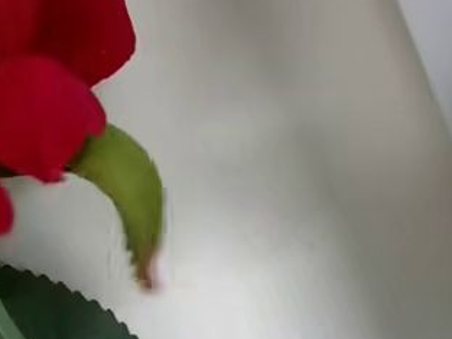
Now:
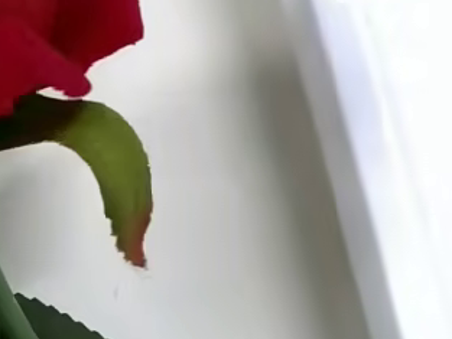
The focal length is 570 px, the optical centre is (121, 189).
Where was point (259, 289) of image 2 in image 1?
[269, 335]
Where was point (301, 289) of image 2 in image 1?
[349, 318]
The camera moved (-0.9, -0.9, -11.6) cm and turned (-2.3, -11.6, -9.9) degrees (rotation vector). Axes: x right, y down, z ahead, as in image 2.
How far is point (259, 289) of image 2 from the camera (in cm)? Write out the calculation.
In image 1: (269, 335)
Lens distortion: small
Without the rotation = (269, 335) rotated by (2.3, 11.6, 9.9) degrees = (370, 355)
Shift in x = 370 − 259 = 111 px
Pixels from centre = 370 − 121 = 249 px
Depth = (focal length × move right − pixels from centre × move ahead) / shift = (570 × (-0.9) − 249 × (-11.6)) / 111 = (-513 − (-2888.4)) / 111 = 2375.4 / 111 = 21.4 cm
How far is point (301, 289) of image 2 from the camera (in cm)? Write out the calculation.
In image 1: (349, 318)
Lens distortion: small
Without the rotation = (349, 318) rotated by (2.3, 11.6, 9.9) degrees = (465, 358)
Shift in x = 465 − 301 = 164 px
Pixels from centre = 465 − 121 = 344 px
Depth = (focal length × move right − pixels from centre × move ahead) / shift = (570 × (-0.9) − 344 × (-11.6)) / 164 = (-513 − (-3990.4)) / 164 = 3477.4 / 164 = 21.2 cm
